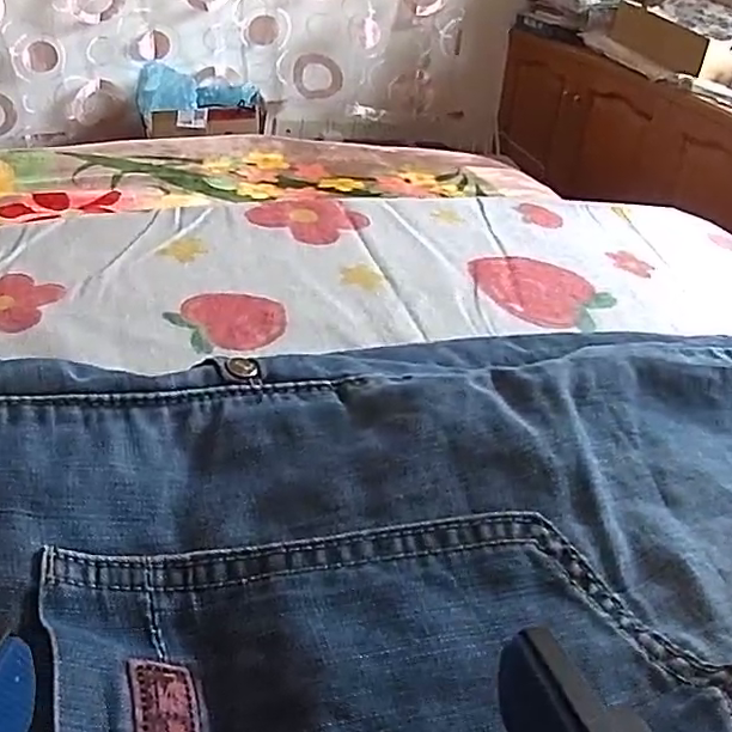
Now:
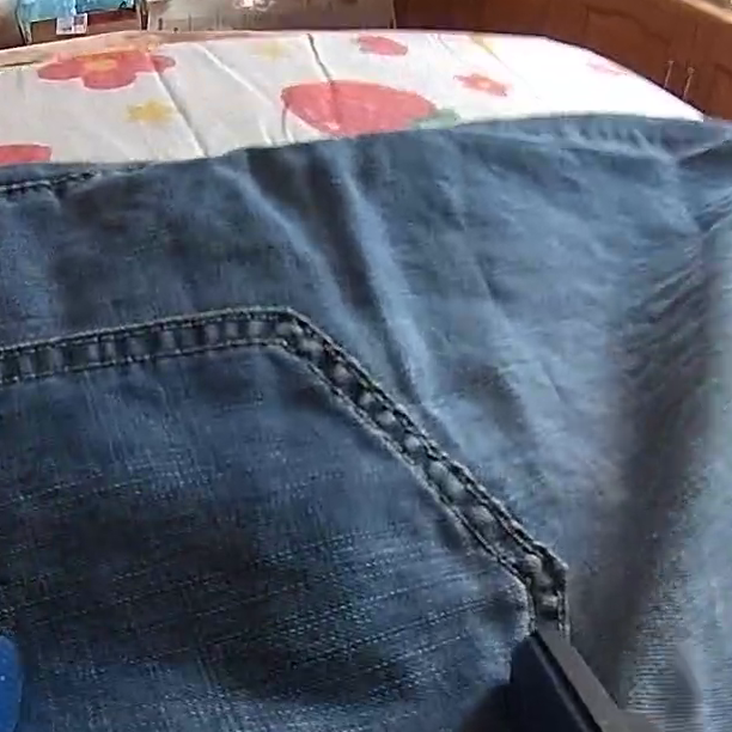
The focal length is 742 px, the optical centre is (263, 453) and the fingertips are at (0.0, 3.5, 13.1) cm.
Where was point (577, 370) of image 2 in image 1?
[729, 555]
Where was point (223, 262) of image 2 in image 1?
[487, 466]
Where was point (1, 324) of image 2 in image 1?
[315, 516]
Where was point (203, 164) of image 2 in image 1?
[452, 369]
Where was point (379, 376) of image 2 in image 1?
[599, 570]
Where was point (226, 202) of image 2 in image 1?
[485, 411]
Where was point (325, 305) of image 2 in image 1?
[561, 510]
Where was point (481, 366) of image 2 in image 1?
[669, 553]
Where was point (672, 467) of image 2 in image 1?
out of view
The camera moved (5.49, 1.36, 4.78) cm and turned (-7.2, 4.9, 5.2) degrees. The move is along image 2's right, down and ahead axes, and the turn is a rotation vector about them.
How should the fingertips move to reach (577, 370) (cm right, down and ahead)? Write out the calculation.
In image 1: (729, 555)
Lens distortion: too large to triangulate
Estimated depth ≈ 15.9 cm
Right of the camera ≈ 7.2 cm
Down from the camera ≈ -1.9 cm
From the fingertips = (right, down, depth) − fingertips = (7.2, -1.9, 15.9) − (0.0, 3.5, 13.1) = (7.2, -5.4, 2.8) cm
Would the fingertips close on that exact spot? no
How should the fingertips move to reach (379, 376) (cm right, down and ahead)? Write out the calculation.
In image 1: (599, 570)
Lens distortion: too large to triangulate
Estimated depth ≈ 14.6 cm
Right of the camera = (x − centre x) × depth ÷ focal length = (379 − 263) × 14.6 ÷ 742 = 2.3 cm
Down from the camera = (y − centre y) × depth ÷ focal length = (376 − 453) × 14.6 ÷ 742 = -1.5 cm
From the fingertips = (right, down, depth) − fingertips = (2.3, -1.5, 14.6) − (0.0, 3.5, 13.1) = (2.3, -5.0, 1.5) cm
Would the fingertips close on that exact spot? no
